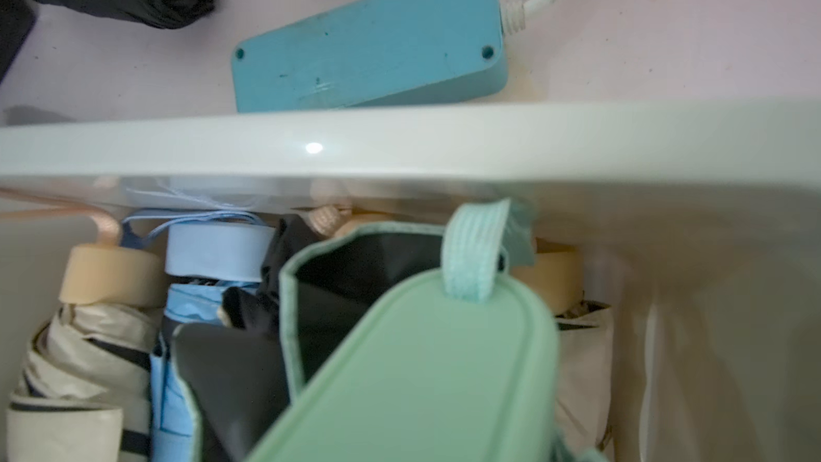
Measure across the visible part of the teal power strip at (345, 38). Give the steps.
Actual size: about 16.7 cm
Opposite edges: (236, 45), (523, 28)
Size in pixels = sqrt((523 - 236)^2 + (45 - 28)^2) = 288 px
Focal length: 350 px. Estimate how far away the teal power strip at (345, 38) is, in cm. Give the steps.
Distance from the camera = focal length * actual size / size in pixels = 350 * 16.7 / 288 = 20.3 cm
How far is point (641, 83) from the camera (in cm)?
18.3
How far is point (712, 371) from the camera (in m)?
0.106
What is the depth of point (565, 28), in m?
0.190
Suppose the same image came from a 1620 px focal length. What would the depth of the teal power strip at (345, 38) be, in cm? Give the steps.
Distance from the camera = focal length * actual size / size in pixels = 1620 * 16.7 / 288 = 93.9 cm
